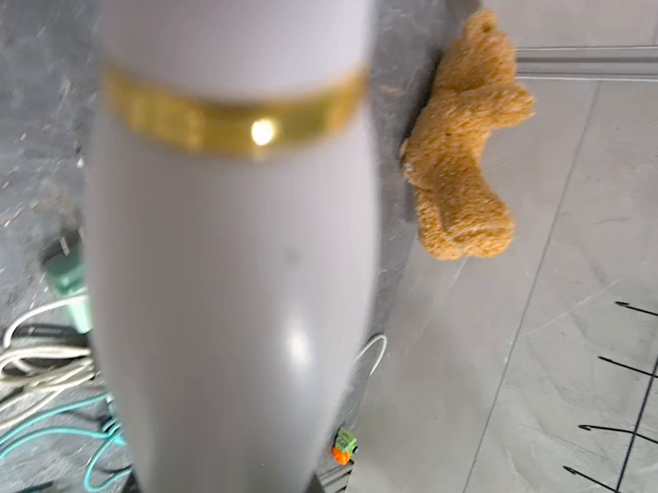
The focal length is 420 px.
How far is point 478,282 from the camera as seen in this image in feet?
2.615

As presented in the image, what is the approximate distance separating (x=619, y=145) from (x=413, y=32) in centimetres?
37.5

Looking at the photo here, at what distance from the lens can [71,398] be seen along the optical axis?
0.877 ft

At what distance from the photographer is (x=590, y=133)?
766 mm

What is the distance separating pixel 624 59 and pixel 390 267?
43.8cm

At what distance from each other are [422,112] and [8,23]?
21.60 inches

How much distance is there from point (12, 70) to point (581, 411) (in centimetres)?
79.5

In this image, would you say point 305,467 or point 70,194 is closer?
point 305,467

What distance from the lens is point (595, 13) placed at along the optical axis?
0.672 m

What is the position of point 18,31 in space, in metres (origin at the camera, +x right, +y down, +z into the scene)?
(-0.162, -0.107, 0.183)

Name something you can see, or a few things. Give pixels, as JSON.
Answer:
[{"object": "electric toothbrush", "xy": [233, 267]}]

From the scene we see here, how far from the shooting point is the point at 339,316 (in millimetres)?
68

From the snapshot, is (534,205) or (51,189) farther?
(534,205)

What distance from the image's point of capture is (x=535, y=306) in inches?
29.83

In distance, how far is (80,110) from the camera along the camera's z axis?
22.2 cm

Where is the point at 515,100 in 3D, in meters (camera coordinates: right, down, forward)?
(0.205, -0.160, 0.549)

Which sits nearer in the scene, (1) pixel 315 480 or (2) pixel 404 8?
(1) pixel 315 480

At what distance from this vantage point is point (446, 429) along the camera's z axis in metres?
0.781
